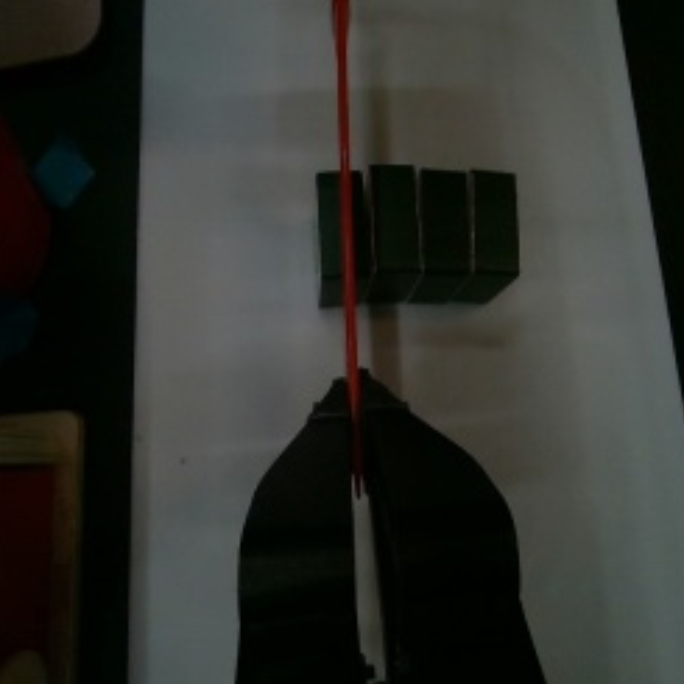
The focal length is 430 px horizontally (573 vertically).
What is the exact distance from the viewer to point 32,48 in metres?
0.211

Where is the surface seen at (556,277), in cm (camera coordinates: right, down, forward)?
(10.8, -2.4, 21.4)

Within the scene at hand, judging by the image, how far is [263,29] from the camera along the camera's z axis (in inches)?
8.91

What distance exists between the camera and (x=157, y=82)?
8.49 inches

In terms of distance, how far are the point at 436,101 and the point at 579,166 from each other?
7.9 cm

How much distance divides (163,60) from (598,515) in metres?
0.272

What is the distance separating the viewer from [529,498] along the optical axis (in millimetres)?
197

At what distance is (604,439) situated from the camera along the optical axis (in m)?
0.205

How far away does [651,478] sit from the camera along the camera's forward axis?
0.202 meters

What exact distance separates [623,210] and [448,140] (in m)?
0.096

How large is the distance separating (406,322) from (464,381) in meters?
0.034

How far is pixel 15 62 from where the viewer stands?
0.688 feet

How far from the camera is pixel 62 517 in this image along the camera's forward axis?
17.2 cm

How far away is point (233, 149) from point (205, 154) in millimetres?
14

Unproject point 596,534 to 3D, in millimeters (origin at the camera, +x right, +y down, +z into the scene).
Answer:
(118, 67, 197)

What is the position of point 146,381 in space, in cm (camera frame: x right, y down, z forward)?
(-8.8, 1.3, 19.2)

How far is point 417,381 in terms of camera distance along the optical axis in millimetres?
201

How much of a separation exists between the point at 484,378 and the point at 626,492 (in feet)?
0.257
